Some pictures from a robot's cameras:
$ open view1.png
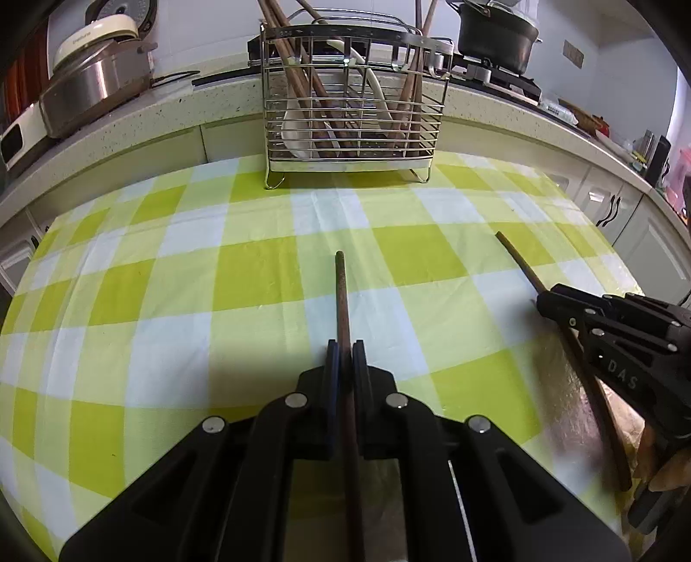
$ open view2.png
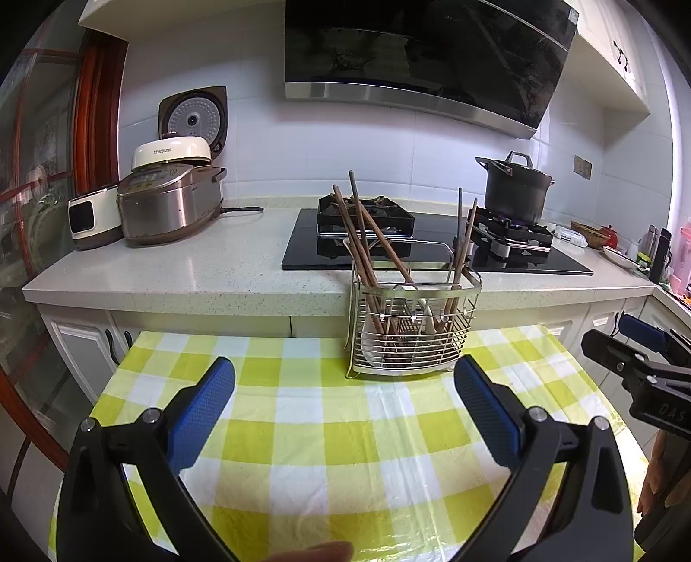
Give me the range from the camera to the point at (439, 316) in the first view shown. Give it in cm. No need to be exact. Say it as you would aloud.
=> Fifteen centimetres
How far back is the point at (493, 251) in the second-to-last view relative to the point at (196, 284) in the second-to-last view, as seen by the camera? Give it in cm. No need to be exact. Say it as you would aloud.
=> Four centimetres
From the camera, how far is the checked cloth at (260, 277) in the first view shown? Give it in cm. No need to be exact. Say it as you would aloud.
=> Sixteen centimetres
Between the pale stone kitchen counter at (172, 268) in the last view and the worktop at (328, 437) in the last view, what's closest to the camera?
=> The worktop
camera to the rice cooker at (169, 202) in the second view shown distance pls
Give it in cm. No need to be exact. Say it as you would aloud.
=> Forty-nine centimetres
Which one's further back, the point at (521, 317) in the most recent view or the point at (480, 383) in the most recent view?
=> The point at (521, 317) in the most recent view
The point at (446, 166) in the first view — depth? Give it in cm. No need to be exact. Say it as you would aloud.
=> Twenty-nine centimetres
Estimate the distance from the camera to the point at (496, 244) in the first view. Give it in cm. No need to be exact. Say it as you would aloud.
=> Twenty centimetres
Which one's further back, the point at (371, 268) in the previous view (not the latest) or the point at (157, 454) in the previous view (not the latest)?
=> The point at (371, 268) in the previous view (not the latest)
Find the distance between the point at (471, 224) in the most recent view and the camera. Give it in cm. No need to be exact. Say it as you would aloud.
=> Thirty-four centimetres
